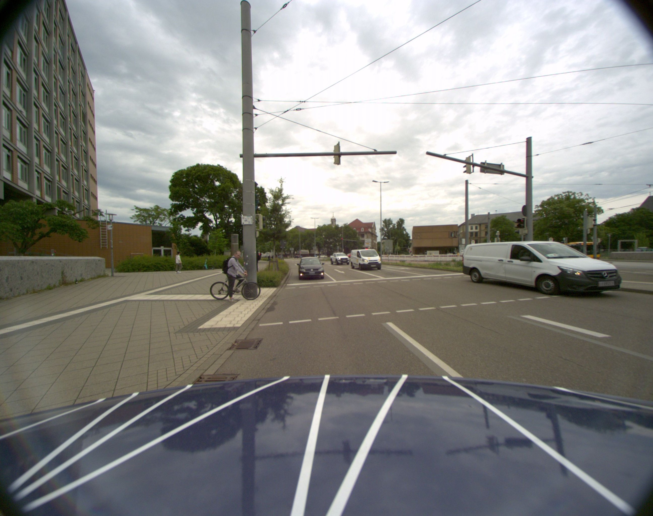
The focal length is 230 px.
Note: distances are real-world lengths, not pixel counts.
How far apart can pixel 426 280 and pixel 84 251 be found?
106 ft

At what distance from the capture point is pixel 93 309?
22.3 ft

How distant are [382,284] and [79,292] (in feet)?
44.6

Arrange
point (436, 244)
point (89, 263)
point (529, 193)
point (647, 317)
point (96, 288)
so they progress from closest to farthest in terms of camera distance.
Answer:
point (647, 317) < point (96, 288) < point (529, 193) < point (89, 263) < point (436, 244)

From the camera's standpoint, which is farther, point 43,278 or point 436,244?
point 436,244

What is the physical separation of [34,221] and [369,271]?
90.7 feet

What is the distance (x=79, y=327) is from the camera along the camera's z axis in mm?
5209

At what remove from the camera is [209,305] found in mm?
7715

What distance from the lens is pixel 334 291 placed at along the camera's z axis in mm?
10546

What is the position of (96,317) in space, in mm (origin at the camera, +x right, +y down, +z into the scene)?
(-6028, 1485, 5979)

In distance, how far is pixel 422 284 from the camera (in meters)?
11.7

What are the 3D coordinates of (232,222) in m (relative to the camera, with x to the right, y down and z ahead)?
(-18.83, -7.52, 45.35)

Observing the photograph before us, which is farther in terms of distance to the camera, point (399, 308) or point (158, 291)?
point (158, 291)

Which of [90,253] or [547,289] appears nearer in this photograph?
[547,289]

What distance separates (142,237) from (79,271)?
17031 mm

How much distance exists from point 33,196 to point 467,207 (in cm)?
4062

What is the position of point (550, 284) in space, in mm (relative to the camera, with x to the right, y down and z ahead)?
(7375, 778, 7596)

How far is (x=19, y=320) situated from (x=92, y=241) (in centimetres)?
2495

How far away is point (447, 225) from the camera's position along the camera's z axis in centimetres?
4975

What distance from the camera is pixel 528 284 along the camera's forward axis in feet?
27.1

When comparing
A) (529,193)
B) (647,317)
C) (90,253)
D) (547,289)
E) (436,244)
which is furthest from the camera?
(436,244)

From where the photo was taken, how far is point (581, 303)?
693 centimetres

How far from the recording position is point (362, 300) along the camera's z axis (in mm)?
8350
